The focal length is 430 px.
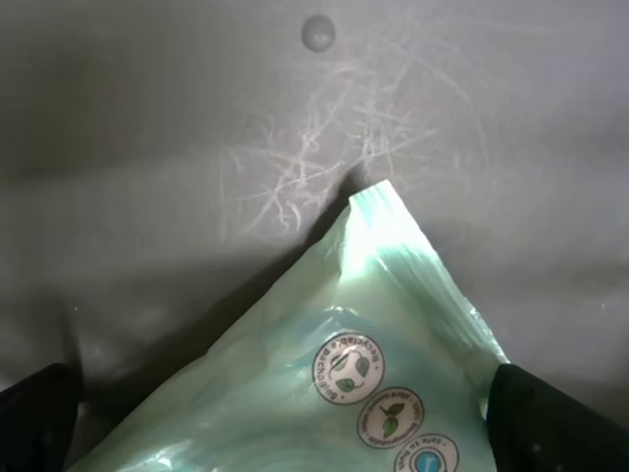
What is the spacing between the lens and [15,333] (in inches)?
3.54

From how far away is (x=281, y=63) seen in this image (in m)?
0.086

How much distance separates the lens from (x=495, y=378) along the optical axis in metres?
0.089

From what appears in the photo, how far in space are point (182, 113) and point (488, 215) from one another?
0.237ft

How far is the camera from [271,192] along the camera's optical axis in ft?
0.303

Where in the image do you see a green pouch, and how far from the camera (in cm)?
(351, 380), 8.4 cm

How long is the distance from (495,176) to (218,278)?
6.7 centimetres

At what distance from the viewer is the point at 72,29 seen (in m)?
0.077

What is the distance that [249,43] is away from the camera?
0.084 metres

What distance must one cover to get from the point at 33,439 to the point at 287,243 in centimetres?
6.3

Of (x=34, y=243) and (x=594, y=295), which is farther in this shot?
(x=594, y=295)

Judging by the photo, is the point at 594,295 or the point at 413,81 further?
the point at 594,295

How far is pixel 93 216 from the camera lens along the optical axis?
8.7 centimetres

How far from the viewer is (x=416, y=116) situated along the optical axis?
3.70 inches

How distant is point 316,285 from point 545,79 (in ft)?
0.221

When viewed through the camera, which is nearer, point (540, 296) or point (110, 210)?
point (110, 210)

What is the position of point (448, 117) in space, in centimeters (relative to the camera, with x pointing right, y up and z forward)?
(2.9, 2.6, 9.5)

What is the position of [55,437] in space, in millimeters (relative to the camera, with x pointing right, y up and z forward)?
(-53, -42, 82)
